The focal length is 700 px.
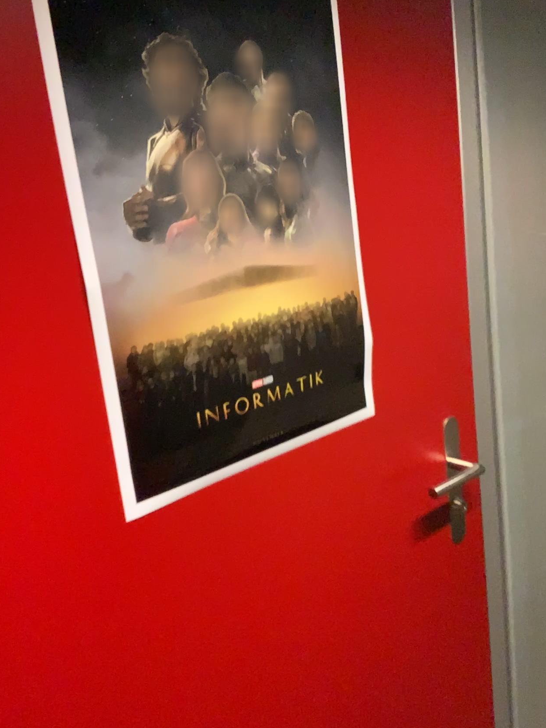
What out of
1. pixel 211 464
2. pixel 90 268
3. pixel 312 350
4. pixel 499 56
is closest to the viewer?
pixel 90 268

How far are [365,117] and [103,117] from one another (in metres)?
0.43

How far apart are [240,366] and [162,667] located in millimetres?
386

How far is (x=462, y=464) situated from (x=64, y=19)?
888 mm

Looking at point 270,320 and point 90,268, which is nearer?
point 90,268

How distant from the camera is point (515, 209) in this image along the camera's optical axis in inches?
51.8

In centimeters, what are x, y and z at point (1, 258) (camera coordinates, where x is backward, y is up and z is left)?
(-69, 10, 27)

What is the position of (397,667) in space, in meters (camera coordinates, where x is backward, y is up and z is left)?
(-1.19, -0.51, -0.21)

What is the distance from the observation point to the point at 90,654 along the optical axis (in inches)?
31.5

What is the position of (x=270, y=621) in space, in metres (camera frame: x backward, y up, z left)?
(-0.98, -0.36, 0.00)

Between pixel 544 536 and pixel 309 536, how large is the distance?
0.70 m

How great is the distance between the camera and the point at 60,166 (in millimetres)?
719

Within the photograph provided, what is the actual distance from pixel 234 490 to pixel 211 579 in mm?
117

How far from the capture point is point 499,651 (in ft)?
4.62

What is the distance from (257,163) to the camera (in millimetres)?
860

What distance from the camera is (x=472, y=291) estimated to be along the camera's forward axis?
1.20 m

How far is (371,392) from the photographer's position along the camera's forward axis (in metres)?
1.06

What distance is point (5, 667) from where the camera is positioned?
0.74 metres

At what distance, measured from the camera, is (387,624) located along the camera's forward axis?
1.16m

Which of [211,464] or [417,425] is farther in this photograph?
[417,425]

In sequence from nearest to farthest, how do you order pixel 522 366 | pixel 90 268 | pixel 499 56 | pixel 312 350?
pixel 90 268, pixel 312 350, pixel 499 56, pixel 522 366

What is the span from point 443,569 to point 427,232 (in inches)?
23.5
